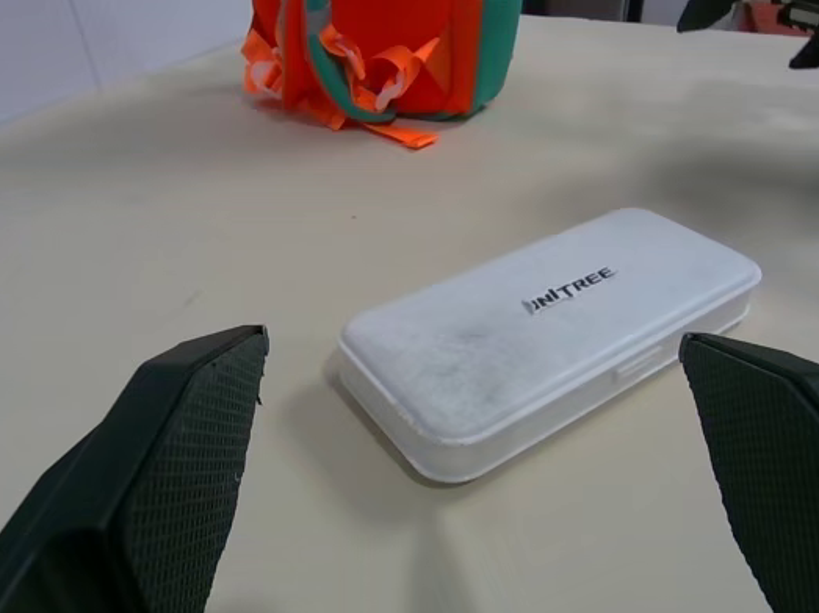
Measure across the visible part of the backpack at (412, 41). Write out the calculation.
Actual size ≈ 21.2 cm
Edge pixels: (246, 41), (514, 41)
Size in pixels = 514 − 246 = 268 px
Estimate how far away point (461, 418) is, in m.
0.185
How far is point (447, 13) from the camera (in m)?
0.421
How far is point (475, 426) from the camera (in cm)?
18.4
